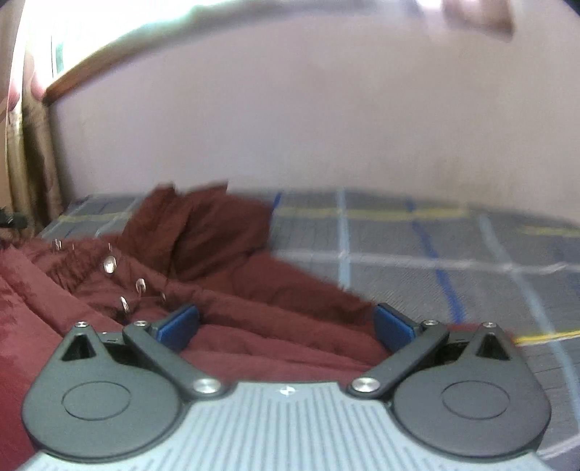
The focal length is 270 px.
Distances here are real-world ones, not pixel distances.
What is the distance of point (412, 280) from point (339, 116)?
298mm

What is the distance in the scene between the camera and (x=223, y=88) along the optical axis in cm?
42.9

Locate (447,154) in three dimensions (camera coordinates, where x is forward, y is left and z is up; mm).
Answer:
(385, -291, 149)

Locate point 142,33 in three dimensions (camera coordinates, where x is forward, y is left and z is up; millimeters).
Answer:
(386, 296, 441)

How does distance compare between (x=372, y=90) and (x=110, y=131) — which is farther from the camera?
(x=110, y=131)

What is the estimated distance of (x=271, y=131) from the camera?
45.0 cm

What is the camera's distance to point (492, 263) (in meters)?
0.26

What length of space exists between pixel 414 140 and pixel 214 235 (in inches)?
14.27

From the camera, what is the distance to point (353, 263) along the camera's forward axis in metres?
0.29

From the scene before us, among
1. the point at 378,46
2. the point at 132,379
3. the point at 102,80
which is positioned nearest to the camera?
the point at 132,379

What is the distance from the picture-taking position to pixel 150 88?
0.45m

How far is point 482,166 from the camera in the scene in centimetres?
37.1

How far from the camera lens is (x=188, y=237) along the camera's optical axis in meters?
0.26

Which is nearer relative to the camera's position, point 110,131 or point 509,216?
point 509,216

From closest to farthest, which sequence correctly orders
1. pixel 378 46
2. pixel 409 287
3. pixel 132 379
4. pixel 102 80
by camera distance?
pixel 132 379 < pixel 409 287 < pixel 378 46 < pixel 102 80

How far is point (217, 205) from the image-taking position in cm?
27.2

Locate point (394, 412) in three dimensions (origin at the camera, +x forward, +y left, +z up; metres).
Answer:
(0.043, -0.023, -0.035)

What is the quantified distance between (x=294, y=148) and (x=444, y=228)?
28.3cm

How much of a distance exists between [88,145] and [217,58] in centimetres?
42.7

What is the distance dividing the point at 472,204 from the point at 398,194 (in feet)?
0.50

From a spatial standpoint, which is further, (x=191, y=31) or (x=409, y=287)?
(x=191, y=31)

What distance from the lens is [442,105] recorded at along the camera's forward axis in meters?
0.35

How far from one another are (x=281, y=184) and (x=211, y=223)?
254 millimetres
